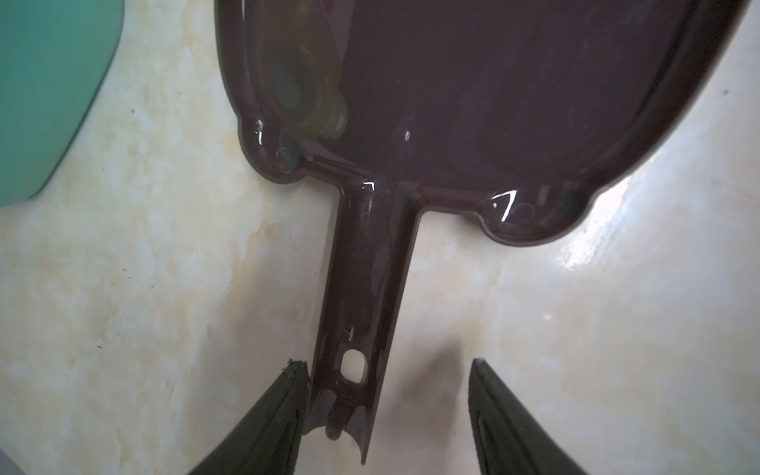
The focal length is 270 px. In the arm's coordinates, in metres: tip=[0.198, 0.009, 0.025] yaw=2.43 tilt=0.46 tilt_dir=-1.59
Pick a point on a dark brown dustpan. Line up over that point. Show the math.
Dark brown dustpan: at (487, 109)
Going straight down, the gripper lands at: (396, 347)
Offset right in the picture ~ 0.032 m
Offset up in the picture ~ 0.088 m
Picture right, in the arm's axes = (cos(yaw), sin(yaw)) = (cos(2.43), sin(2.43)) = (-0.757, 0.653)
Picture up, in the arm's axes = (-sin(yaw), cos(yaw)) = (-0.653, -0.757)
Move = offset right * picture right + offset up * picture up = 0.032 * (-0.757, 0.653) + 0.088 * (-0.653, -0.757) = (-0.082, -0.046) m
Target = tip + move = (0.198, 0.009) + (-0.082, -0.046) = (0.116, -0.037) m
Length of the move = sqrt((-0.082)**2 + (-0.046)**2) = 0.094 m
Lined up before moving (within 0.02 m)? 0.094 >= 0.02, so no
